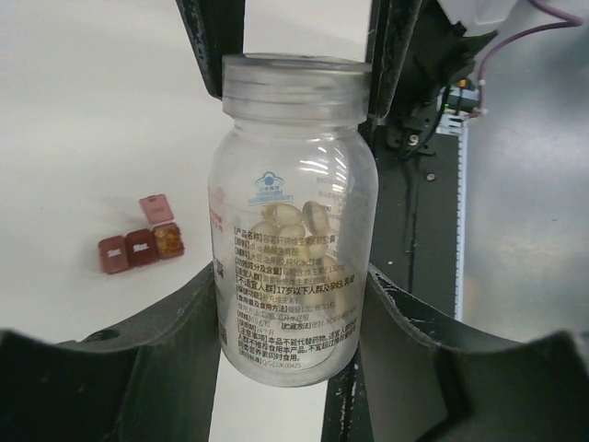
A gripper closing on the pinkish lid at (156, 207) needs an opening of about 2.7 cm.
The round cap has a depth from the camera of 8.4 cm.
Between the pinkish lid at (156, 207) and the pill bottle, the lens is nearest to the pill bottle.
